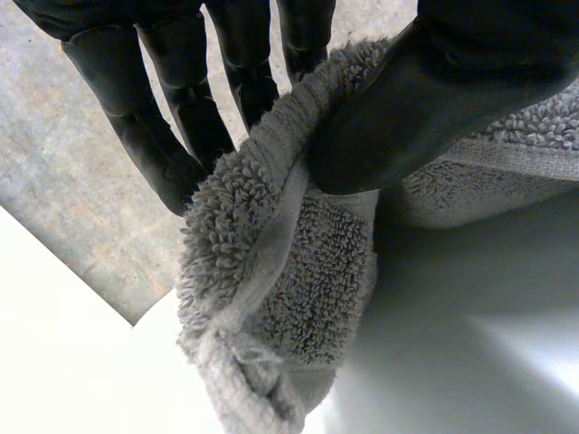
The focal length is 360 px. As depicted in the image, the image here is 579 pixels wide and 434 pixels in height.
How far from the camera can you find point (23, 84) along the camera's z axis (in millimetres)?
598

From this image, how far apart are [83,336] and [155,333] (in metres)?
0.12

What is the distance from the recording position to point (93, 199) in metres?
0.66

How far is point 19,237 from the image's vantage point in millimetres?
617

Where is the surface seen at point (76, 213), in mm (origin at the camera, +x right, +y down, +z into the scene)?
(-396, -11, 653)

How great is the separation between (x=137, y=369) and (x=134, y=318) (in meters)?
0.23

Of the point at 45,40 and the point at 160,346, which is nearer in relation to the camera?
the point at 160,346

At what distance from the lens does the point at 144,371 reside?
47.6 centimetres

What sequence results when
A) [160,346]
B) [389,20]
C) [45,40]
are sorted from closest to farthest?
[160,346] < [45,40] < [389,20]

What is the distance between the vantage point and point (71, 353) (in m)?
0.52

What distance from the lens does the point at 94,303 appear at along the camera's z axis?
64.9 cm

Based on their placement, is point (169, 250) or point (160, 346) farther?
point (169, 250)

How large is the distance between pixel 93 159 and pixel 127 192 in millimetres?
80

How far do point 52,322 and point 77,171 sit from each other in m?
0.27

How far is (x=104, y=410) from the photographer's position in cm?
45.4

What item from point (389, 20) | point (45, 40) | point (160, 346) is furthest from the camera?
point (389, 20)

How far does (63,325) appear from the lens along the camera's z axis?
1.804 ft

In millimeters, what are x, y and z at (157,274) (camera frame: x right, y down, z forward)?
(-263, 109, 705)

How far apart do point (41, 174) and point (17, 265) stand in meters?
0.17

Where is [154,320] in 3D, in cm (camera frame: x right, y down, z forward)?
(-24.0, 17.8, 62.4)

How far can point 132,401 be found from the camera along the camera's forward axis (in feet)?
1.40

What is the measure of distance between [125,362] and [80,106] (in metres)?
0.44
